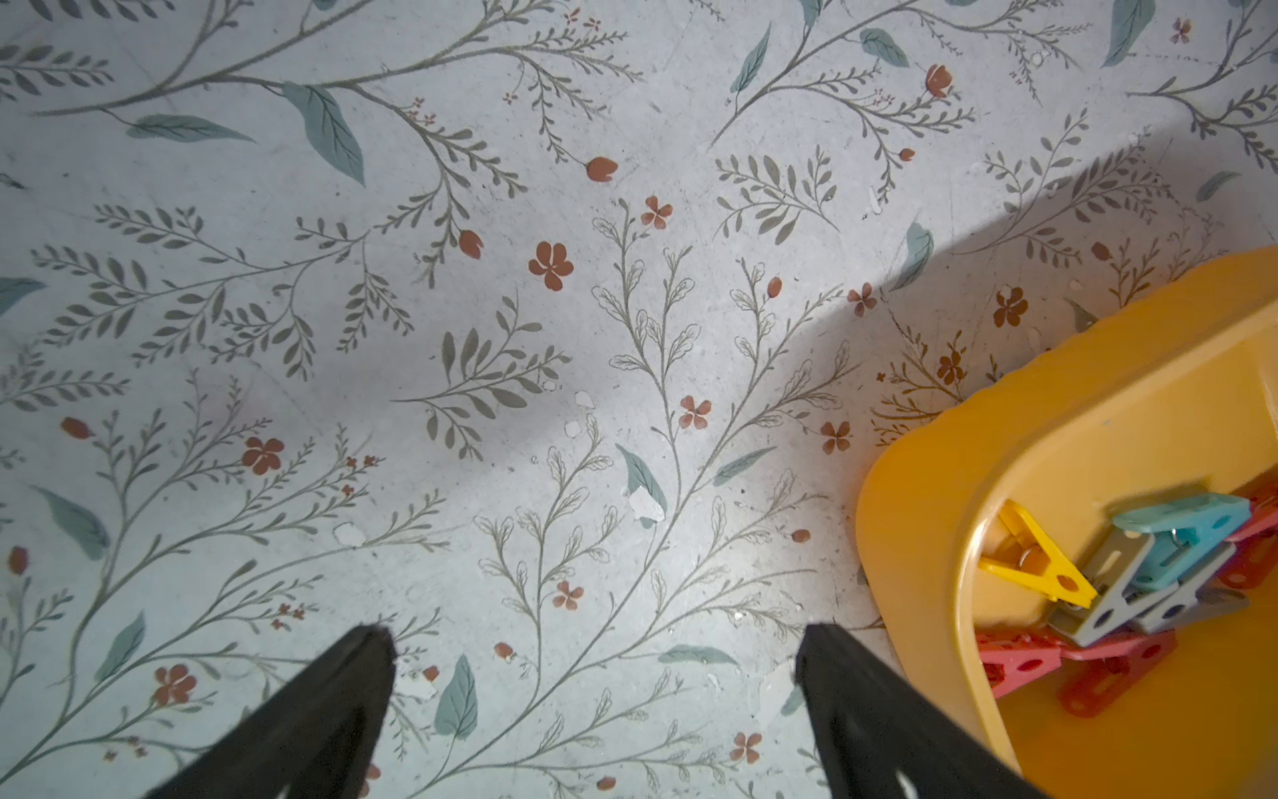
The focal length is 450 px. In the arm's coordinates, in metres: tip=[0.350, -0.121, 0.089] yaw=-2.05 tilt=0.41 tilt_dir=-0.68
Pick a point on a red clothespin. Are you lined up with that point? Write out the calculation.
Red clothespin: at (1125, 656)
Spot straight below the gripper: (597, 514)
Offset right in the image ≈ 0.222 m
Offset up in the image ≈ -0.059 m
Image right, in the arm's axes = (cos(yaw), sin(yaw)) = (cos(-2.05), sin(-2.05)) = (-0.461, -0.887)
Image up, in the arm's axes = (-sin(yaw), cos(yaw)) = (0.887, -0.461)
Move = offset right × image right + offset up × image up = 0.222 × (-0.461, -0.887) + (-0.059) × (0.887, -0.461) = (-0.155, -0.170) m
Goal = tip + move = (0.350, -0.121) + (-0.155, -0.170) = (0.195, -0.291) m
Distance to move = √((-0.155)² + (-0.170)²) = 0.230 m
Lined up (within 0.02 m)? 0.230 ≥ 0.02, so no
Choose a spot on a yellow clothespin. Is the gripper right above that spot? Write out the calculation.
Yellow clothespin: at (1027, 561)
Spot straight below the gripper: (597, 514)
Offset right in the image ≈ 0.175 m
Offset up in the image ≈ -0.020 m
Image right, in the arm's axes = (cos(yaw), sin(yaw)) = (cos(-2.05), sin(-2.05)) = (-0.461, -0.887)
Image up, in the arm's axes = (-sin(yaw), cos(yaw)) = (0.887, -0.461)
Move = offset right × image right + offset up × image up = 0.175 × (-0.461, -0.887) + (-0.020) × (0.887, -0.461) = (-0.098, -0.146) m
Goal = tip + move = (0.350, -0.121) + (-0.098, -0.146) = (0.252, -0.267) m
Distance to move = √((-0.098)² + (-0.146)²) = 0.176 m
Lined up (within 0.02 m)? 0.176 ≥ 0.02, so no
